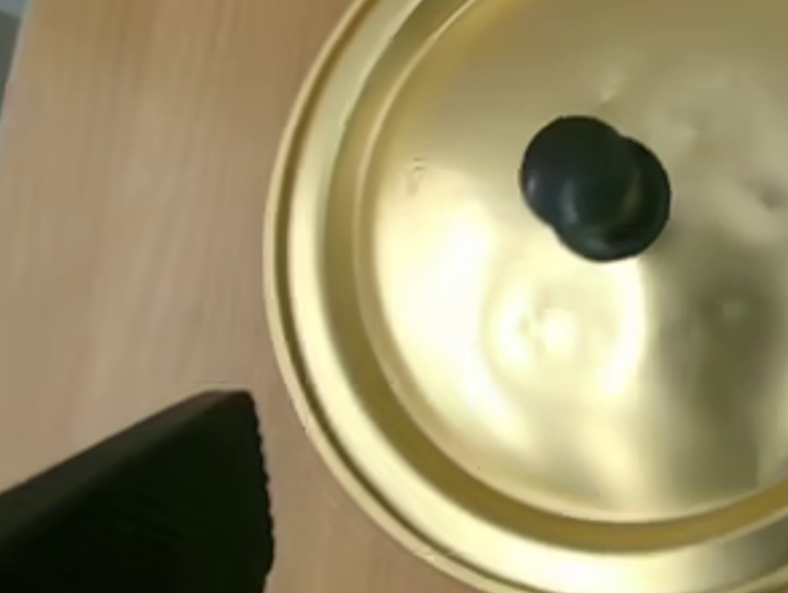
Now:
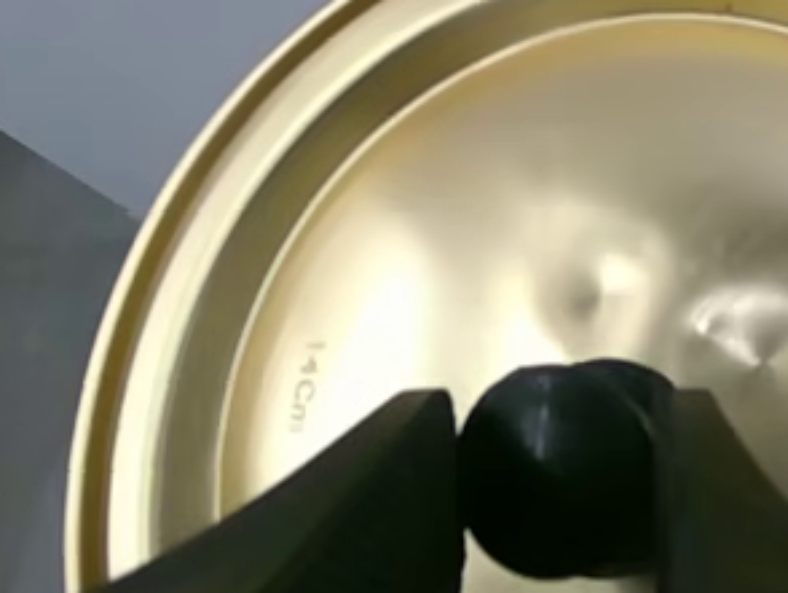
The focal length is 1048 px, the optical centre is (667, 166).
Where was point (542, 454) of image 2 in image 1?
moved
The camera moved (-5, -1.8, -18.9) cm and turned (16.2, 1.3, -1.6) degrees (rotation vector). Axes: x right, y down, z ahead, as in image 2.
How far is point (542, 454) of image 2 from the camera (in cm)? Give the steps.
Same point in image 1: it moved, so can't triangulate
Depth by eye ~ 11.9 cm
